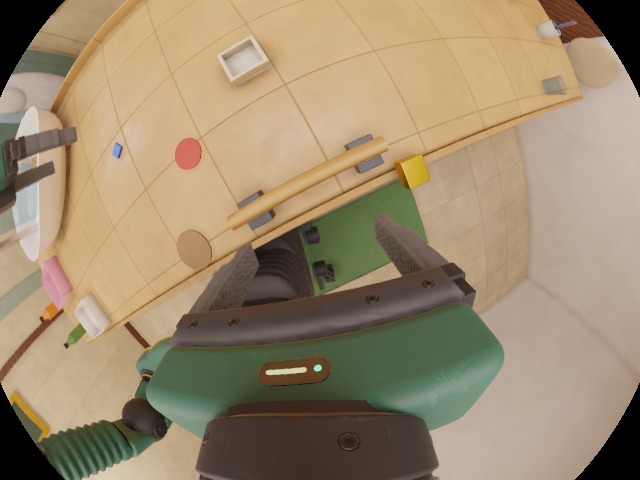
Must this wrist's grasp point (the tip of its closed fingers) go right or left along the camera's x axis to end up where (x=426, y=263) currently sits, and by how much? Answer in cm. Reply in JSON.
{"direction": "right", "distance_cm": 5.8}

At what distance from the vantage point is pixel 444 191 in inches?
49.34

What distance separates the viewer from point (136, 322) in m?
1.628

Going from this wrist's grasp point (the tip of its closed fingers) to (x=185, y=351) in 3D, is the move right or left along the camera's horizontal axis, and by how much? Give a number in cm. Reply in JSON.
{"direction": "left", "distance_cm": 4.1}

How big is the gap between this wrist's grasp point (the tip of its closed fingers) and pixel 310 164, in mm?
247

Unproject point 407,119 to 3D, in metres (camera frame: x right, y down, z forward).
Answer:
(0.177, -0.244, 0.355)

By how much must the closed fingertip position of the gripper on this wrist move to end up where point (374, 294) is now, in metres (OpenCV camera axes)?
(0.024, 0.017, -0.117)

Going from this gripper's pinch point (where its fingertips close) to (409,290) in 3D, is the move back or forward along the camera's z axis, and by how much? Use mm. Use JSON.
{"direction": "back", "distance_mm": 120}

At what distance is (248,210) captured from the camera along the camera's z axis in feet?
1.107

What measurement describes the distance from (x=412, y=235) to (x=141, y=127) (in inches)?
23.15

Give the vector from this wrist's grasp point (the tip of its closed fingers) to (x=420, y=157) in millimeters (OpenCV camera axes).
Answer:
(192, -154, 155)

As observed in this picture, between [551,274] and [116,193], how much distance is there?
3.004m

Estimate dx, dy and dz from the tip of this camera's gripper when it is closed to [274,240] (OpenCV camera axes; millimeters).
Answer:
(-157, 0, 556)

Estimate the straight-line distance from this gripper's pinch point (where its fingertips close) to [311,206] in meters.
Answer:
0.240

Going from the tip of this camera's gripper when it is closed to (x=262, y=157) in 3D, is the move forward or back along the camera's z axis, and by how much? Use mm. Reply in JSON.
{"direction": "forward", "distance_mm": 191}

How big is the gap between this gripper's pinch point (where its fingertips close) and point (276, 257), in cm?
48.3

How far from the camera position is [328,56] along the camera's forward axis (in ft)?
1.001

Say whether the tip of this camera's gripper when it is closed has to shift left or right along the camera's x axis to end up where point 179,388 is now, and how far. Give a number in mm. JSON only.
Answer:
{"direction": "left", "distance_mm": 36}

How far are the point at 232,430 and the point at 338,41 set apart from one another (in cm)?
51.4

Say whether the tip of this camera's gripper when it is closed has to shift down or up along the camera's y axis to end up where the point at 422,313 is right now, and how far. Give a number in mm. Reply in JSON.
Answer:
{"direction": "down", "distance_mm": 21}
